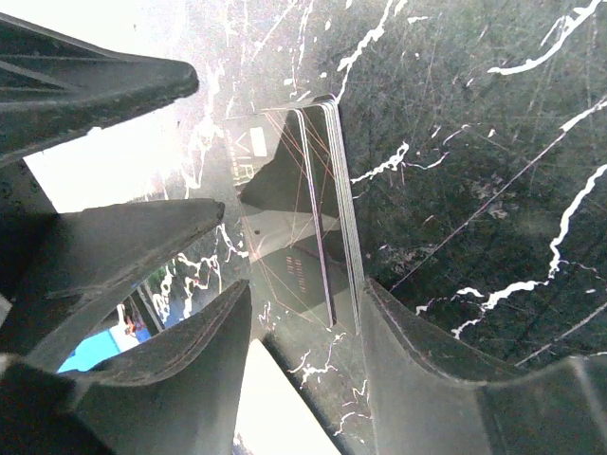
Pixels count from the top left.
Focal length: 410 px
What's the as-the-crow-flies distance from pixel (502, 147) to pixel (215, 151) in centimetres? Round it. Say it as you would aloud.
Fifteen centimetres

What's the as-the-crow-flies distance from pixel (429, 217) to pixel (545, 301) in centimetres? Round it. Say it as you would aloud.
Four centimetres

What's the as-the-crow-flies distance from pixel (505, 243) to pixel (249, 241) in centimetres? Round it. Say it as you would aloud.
Thirteen centimetres

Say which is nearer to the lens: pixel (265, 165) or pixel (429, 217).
Pixel (429, 217)

